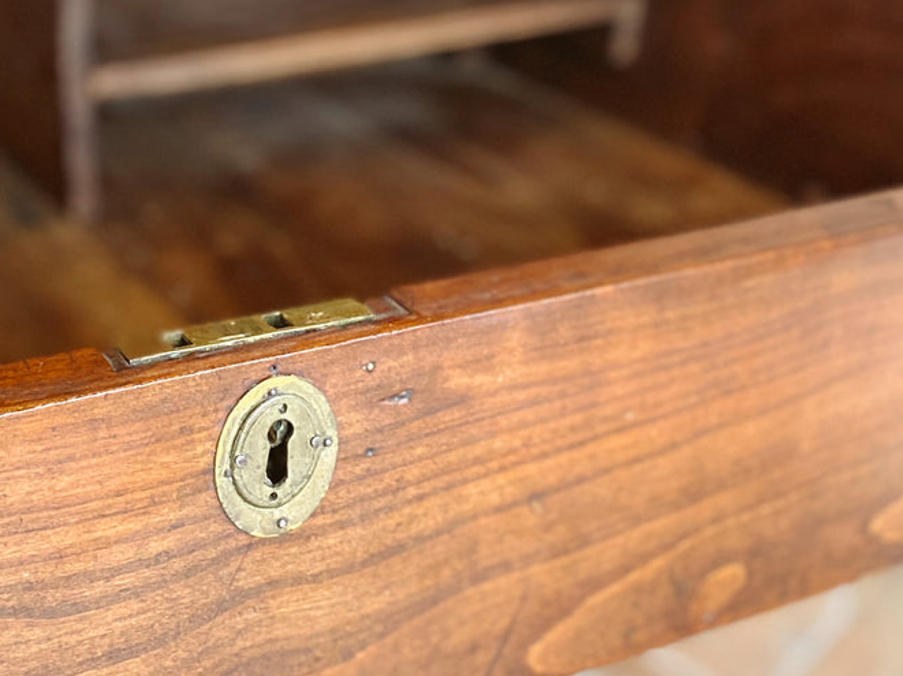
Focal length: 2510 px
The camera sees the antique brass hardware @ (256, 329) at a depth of 0.738 m.
